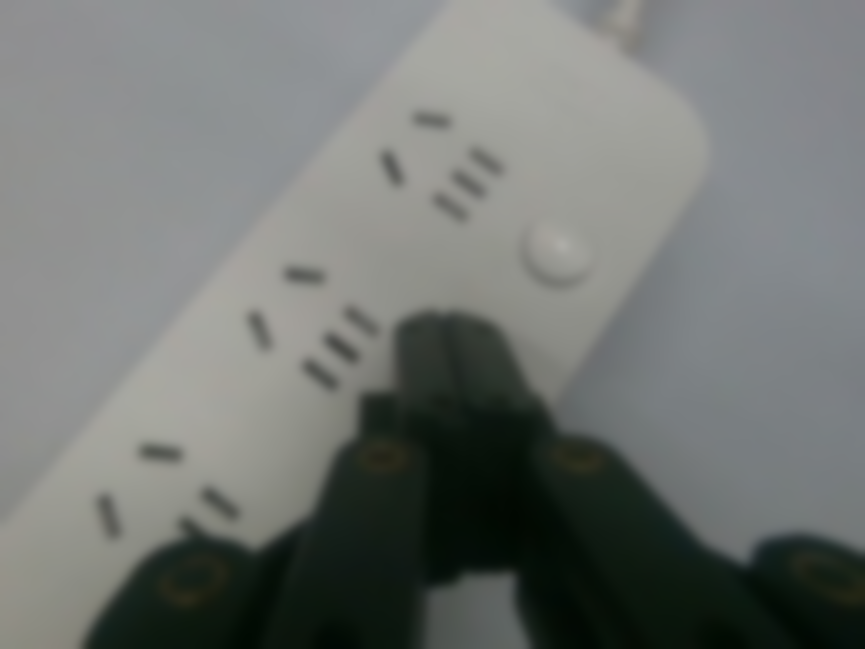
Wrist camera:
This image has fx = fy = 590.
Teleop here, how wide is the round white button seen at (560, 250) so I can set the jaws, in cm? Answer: 1.4 cm
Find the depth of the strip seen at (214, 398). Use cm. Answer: 10.8 cm
